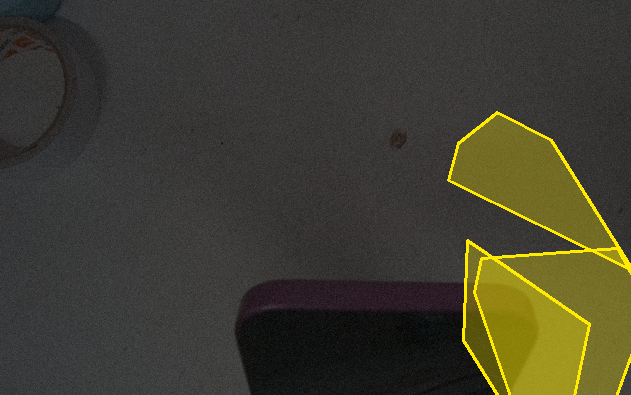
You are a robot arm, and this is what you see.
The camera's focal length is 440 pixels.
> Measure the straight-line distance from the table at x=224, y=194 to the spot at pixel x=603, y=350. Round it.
About 24 cm.
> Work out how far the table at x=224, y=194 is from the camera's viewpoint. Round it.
That's 29 cm.
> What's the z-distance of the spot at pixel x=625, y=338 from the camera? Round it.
The camera is 24 cm from the spot at pixel x=625, y=338.
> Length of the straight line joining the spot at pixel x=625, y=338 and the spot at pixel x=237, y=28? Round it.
About 31 cm.
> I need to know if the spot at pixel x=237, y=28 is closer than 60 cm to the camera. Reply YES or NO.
YES
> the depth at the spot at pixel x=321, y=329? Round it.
It's 10 cm away.
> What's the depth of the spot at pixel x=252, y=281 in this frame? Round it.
It's 28 cm away.
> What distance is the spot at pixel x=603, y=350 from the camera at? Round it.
It's roughly 24 cm from the lens.
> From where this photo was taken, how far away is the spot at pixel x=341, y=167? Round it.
Close to 28 cm.
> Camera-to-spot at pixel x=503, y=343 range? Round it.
Around 10 cm.
